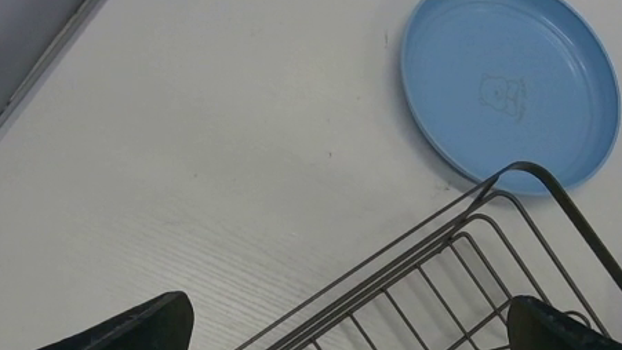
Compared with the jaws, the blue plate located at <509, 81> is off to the right.
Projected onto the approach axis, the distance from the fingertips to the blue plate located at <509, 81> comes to 31.7 centimetres.
